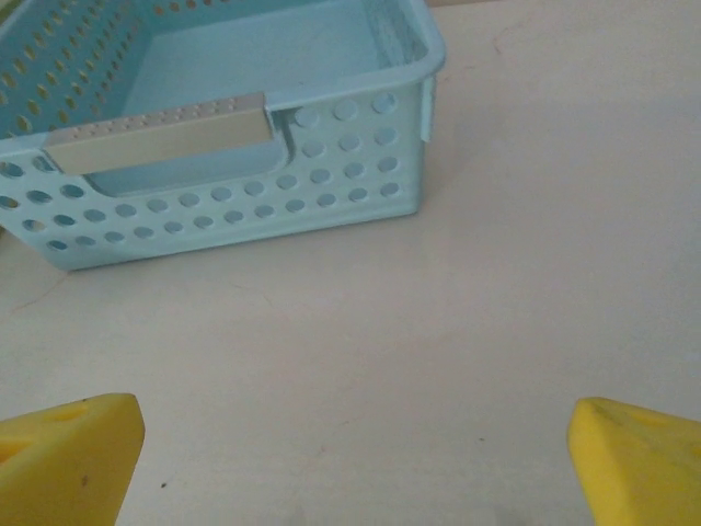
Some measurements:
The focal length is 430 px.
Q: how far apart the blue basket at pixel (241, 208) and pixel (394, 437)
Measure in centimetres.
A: Roughly 11.6 centimetres.
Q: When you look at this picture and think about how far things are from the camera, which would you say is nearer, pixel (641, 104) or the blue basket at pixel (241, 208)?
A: Pretty sure it's the blue basket at pixel (241, 208).
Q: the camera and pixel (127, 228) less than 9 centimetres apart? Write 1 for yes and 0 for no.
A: 0
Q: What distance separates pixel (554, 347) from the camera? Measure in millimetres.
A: Looks like 164 millimetres.
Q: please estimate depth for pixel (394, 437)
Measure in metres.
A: Approximately 0.152 metres.
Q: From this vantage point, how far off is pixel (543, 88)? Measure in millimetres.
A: I'd estimate 264 millimetres.
